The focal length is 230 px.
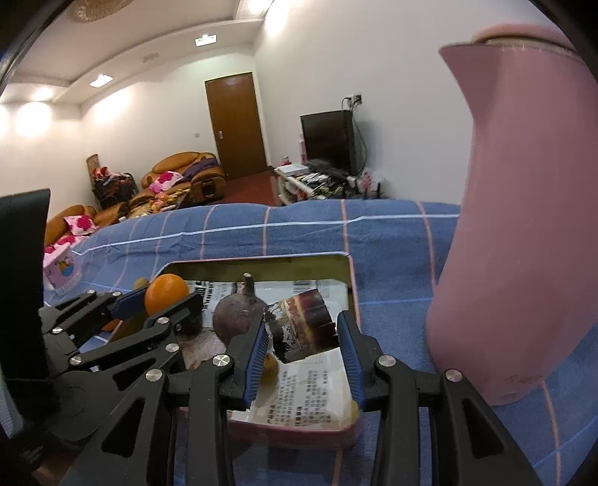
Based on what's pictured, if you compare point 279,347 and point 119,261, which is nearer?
point 279,347

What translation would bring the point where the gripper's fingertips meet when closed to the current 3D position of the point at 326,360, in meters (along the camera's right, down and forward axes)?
(0.018, 0.042, 0.033)

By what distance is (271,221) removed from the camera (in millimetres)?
261

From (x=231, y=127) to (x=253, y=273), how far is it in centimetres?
436.2

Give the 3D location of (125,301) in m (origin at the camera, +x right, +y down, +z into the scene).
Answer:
(-0.129, 0.032, 0.130)

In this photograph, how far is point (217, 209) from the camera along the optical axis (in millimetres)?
297

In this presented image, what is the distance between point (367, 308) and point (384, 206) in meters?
0.11

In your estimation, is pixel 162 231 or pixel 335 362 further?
pixel 162 231

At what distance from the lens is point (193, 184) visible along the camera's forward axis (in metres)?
2.90

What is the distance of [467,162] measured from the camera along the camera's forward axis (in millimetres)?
724

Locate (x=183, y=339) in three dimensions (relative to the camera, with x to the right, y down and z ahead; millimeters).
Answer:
(-115, 80, 193)

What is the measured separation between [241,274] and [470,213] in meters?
0.21

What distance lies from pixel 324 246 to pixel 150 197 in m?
3.43

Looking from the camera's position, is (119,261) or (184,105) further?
(184,105)

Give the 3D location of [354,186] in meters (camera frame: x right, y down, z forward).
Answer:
(0.320, -0.426, 1.319)

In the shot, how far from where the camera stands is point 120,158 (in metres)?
2.99

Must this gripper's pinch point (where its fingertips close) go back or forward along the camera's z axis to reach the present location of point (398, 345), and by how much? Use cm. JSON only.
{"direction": "forward", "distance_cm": 3.7}

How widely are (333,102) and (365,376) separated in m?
1.96

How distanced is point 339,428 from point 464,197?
15.2 centimetres

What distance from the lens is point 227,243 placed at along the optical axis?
0.27 meters

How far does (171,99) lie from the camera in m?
2.92

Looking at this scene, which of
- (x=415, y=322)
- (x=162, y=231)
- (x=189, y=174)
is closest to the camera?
(x=415, y=322)

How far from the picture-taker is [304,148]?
204.1 cm

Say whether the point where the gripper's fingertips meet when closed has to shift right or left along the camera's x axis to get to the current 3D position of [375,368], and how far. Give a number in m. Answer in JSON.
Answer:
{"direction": "right", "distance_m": 0.025}

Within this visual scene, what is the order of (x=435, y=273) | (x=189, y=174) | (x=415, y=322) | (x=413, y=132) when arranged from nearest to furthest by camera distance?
(x=415, y=322) → (x=435, y=273) → (x=413, y=132) → (x=189, y=174)

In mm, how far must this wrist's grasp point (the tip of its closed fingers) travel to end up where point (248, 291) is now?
60

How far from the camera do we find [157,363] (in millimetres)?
81
